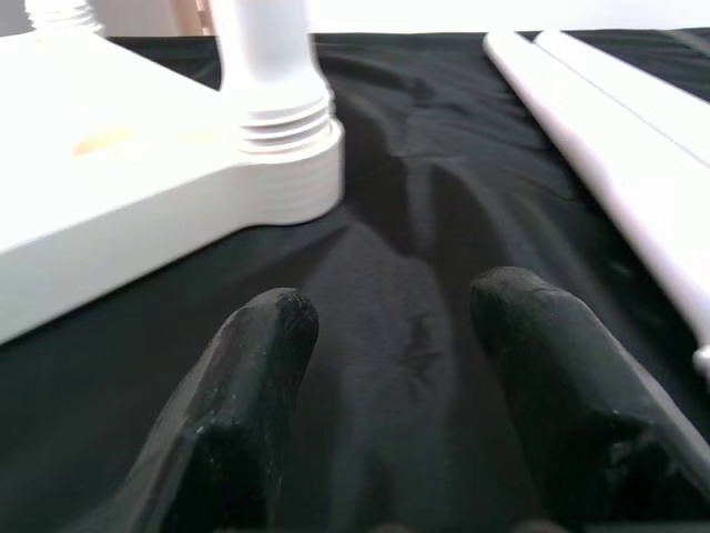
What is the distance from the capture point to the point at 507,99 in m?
0.320

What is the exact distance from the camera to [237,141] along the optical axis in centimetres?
18.0

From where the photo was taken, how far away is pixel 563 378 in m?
0.064

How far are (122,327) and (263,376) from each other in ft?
0.376

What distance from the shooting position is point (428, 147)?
0.852 feet

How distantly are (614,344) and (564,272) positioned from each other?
0.113m

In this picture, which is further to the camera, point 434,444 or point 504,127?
point 504,127

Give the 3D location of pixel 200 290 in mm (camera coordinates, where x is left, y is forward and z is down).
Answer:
(60, 174, 11)

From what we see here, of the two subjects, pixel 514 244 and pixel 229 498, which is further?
pixel 514 244

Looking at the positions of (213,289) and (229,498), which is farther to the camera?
(213,289)

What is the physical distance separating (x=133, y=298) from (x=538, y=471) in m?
0.151

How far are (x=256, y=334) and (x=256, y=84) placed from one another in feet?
0.394

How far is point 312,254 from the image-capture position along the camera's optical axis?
190 millimetres

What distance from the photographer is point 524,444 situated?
0.252 feet

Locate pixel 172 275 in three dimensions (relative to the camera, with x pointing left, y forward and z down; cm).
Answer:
(7.3, 18.0, 0.6)

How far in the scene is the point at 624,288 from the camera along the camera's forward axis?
163 millimetres

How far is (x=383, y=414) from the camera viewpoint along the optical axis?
130 millimetres
